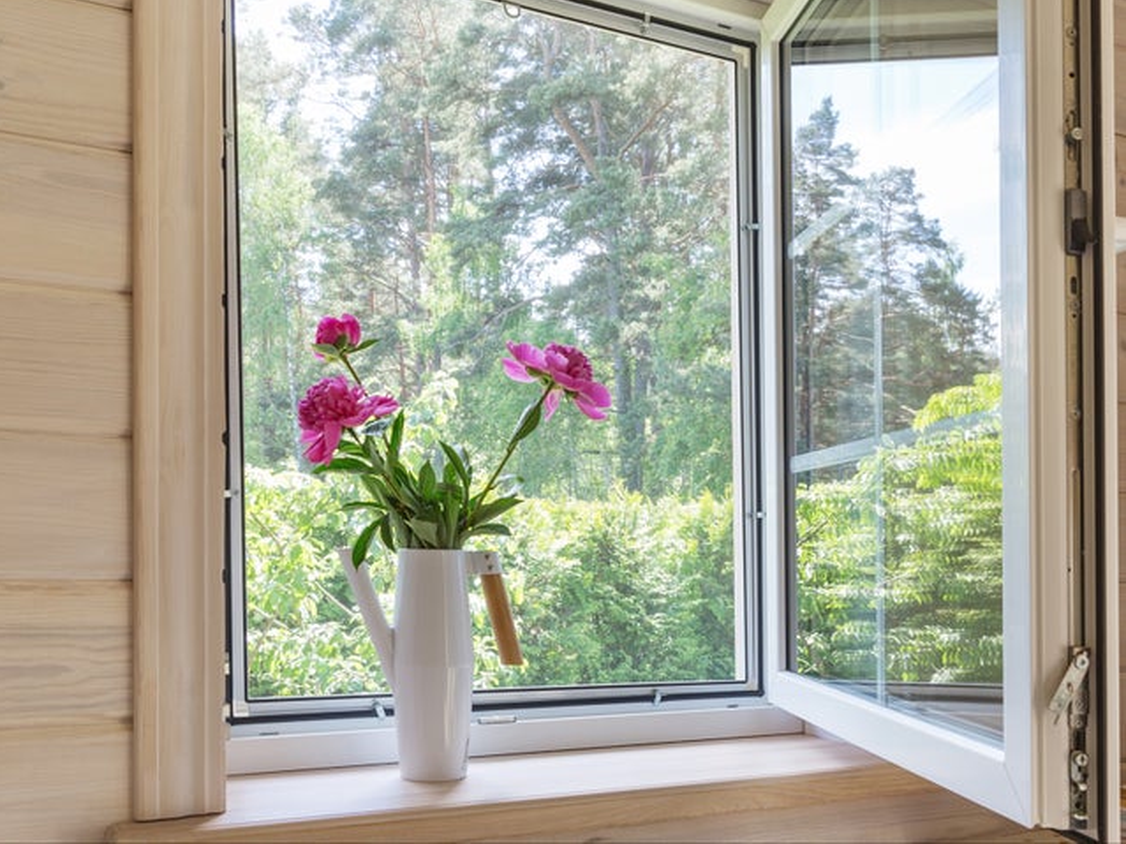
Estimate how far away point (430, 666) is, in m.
1.314
